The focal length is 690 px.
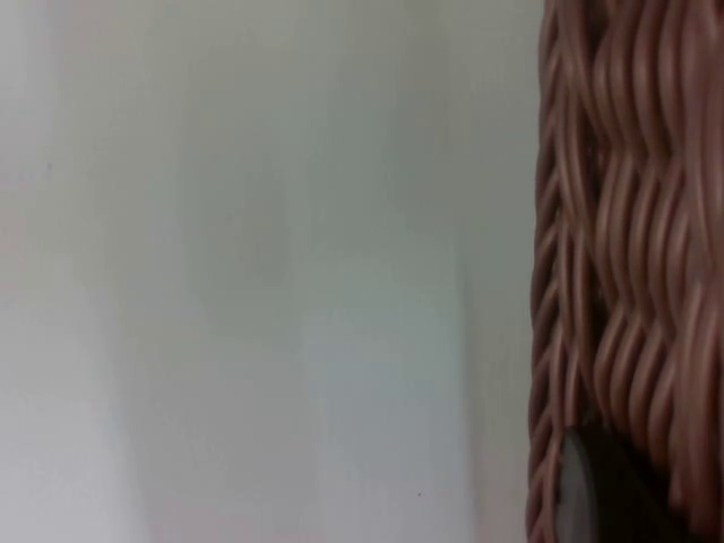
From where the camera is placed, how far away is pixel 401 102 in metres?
0.203

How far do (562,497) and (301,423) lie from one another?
0.344 ft

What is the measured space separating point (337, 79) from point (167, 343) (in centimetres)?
8.7

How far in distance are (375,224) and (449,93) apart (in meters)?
0.045

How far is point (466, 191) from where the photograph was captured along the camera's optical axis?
0.716 feet

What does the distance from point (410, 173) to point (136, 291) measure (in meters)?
0.085

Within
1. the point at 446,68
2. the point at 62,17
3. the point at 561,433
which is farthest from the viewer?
the point at 446,68

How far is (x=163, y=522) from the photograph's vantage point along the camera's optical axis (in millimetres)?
194

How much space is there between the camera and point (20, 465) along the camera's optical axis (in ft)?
0.575

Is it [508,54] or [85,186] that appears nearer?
[85,186]

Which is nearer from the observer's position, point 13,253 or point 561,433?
point 561,433

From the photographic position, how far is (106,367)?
181 mm

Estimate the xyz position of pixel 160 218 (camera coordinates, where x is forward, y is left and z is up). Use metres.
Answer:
(0.182, 0.054, 0.017)

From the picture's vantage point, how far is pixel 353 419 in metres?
0.216

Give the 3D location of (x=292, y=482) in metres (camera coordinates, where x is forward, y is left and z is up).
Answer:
(0.210, 0.022, -0.060)

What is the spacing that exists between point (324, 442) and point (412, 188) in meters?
0.082

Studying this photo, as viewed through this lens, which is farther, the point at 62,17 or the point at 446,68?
the point at 446,68

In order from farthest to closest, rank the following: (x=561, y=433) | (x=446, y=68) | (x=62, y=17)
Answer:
(x=446, y=68) > (x=62, y=17) > (x=561, y=433)

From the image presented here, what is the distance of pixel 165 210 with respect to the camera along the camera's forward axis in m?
0.183

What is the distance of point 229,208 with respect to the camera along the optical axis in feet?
0.624

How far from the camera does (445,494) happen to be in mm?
235

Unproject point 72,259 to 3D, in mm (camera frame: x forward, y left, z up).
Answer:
(174, 73, 6)

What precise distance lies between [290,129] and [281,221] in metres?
0.026
